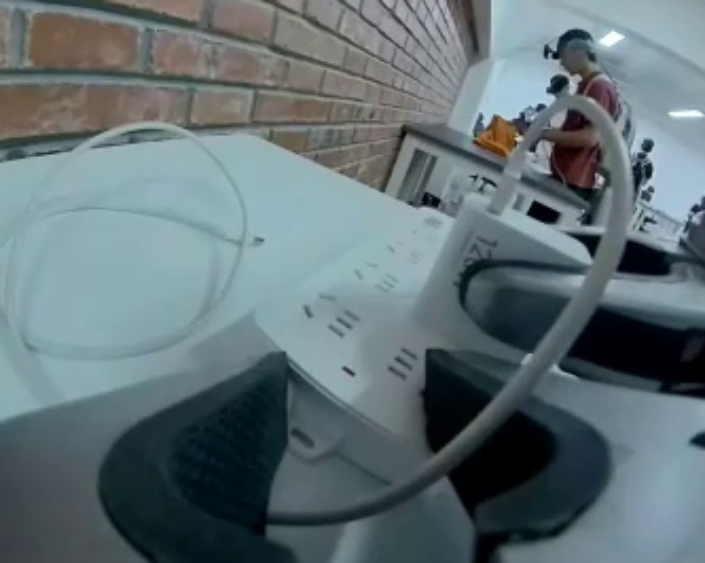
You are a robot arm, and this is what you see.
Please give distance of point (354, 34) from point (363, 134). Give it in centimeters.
33.6 centimeters
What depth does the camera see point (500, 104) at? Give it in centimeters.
328.0 centimeters
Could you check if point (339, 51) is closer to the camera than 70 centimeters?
Yes
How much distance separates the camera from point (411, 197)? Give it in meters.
2.343 meters
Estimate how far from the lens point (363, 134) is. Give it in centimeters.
85.4 centimeters
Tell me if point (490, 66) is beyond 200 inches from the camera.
No
